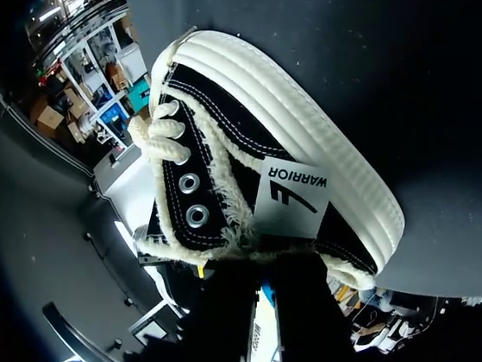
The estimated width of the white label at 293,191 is 3.2 centimeters.
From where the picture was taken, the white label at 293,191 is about 8.0 centimeters away.
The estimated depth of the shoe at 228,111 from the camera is 9.2 centimeters.
